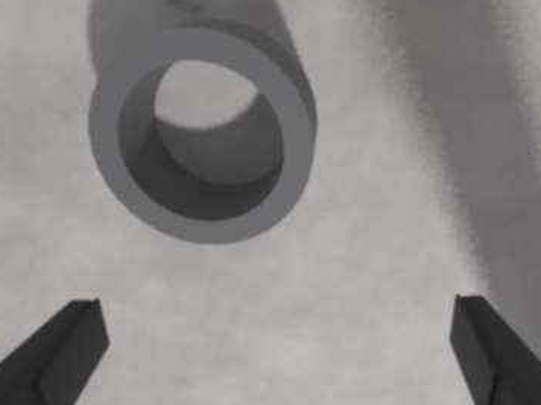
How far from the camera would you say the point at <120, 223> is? 30 cm
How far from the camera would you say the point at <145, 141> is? 25 cm
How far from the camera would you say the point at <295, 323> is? 31 cm
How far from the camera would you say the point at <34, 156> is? 29 cm
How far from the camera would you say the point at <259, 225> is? 23 cm
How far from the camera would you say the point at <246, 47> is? 20 cm
